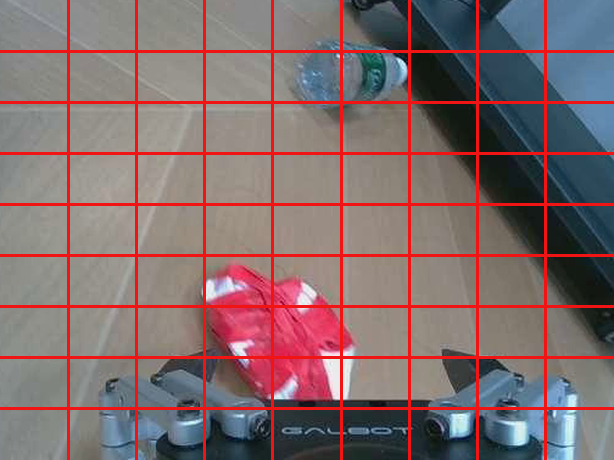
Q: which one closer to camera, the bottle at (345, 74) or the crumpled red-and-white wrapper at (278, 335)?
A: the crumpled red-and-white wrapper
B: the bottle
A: A
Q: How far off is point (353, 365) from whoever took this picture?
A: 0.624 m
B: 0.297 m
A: B
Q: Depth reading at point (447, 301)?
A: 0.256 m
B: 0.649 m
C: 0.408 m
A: C
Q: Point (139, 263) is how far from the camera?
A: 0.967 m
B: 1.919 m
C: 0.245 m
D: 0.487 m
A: C
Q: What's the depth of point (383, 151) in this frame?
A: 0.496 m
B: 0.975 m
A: A
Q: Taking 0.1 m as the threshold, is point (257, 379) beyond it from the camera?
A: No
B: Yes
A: B
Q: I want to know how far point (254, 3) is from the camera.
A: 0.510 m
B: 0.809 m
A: A
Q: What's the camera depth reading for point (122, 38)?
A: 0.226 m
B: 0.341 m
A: B
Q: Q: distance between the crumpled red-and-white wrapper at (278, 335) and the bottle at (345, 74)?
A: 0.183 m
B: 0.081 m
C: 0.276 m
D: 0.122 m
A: C
